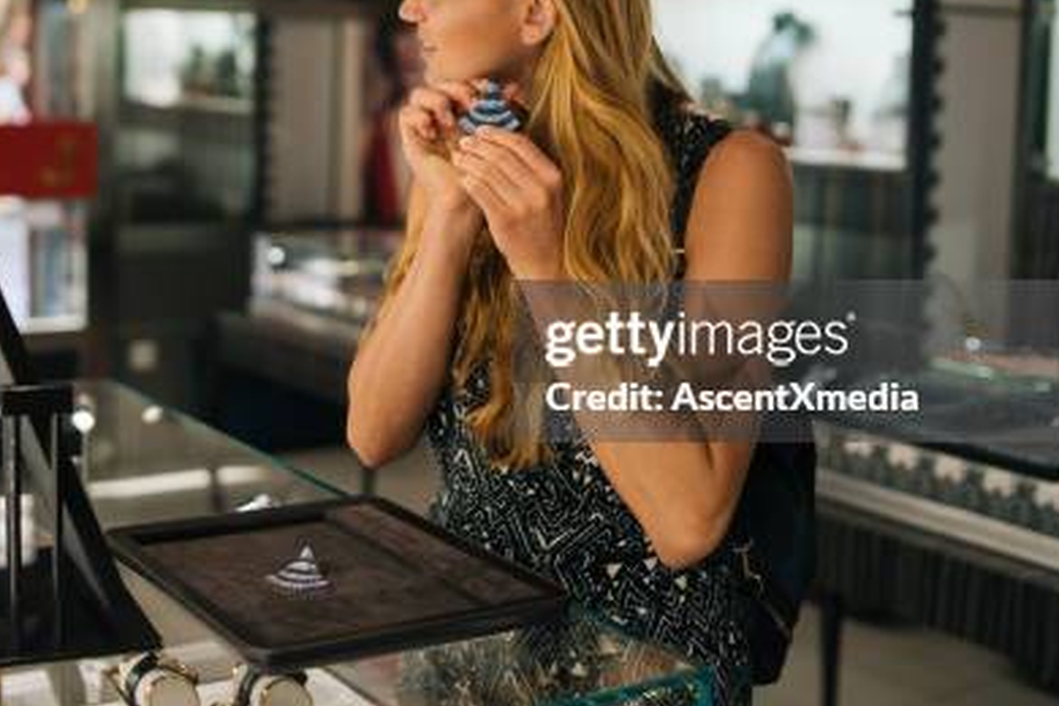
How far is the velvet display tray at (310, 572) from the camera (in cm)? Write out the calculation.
Edge pixels: (109, 532), (565, 603)
Real span: about 39.1 cm
Span in the image = sqrt((565 - 109)^2 + (603 - 532)^2) = 461 px
Focal length: about 1590 px
Distance from the camera = focal length * real span / span in the image = 1590 * 39.1 / 461 = 134.9 cm
